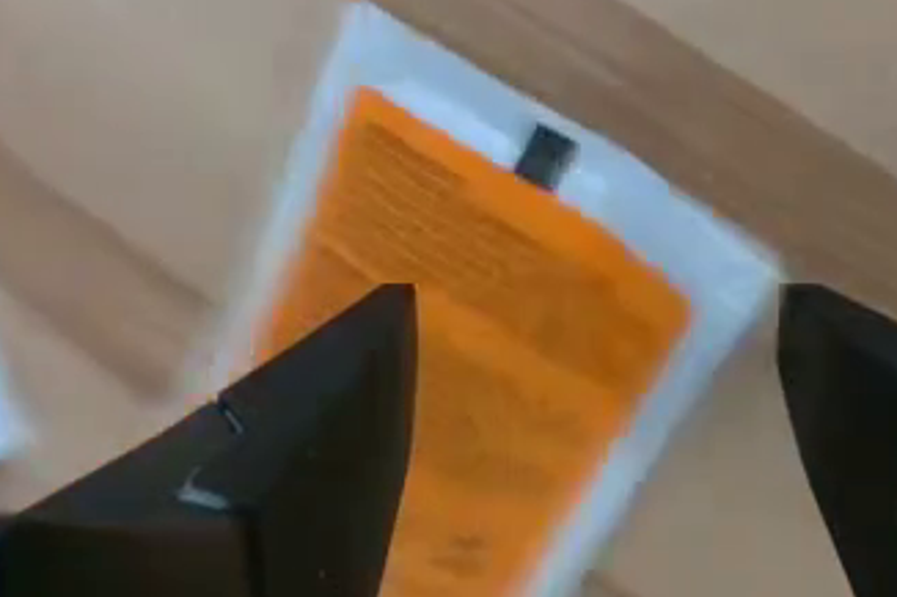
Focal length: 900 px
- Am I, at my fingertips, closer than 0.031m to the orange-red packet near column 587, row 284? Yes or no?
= Yes
